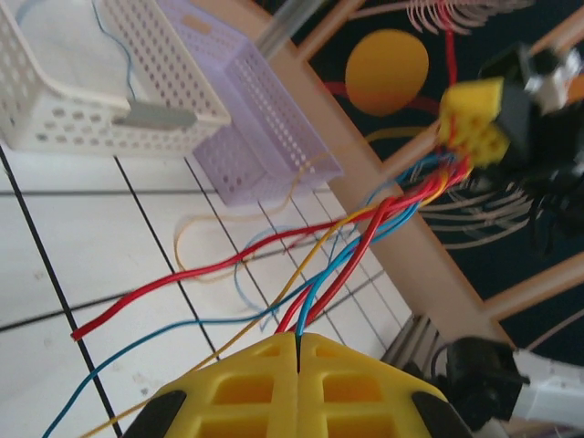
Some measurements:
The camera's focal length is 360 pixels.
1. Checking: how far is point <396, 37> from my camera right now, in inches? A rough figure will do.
30
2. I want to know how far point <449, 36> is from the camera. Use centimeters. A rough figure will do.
71
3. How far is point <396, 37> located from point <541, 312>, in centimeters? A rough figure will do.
61
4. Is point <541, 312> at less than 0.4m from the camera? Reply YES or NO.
NO.
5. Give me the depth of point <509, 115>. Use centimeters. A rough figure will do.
26
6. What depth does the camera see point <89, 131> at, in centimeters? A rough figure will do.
31
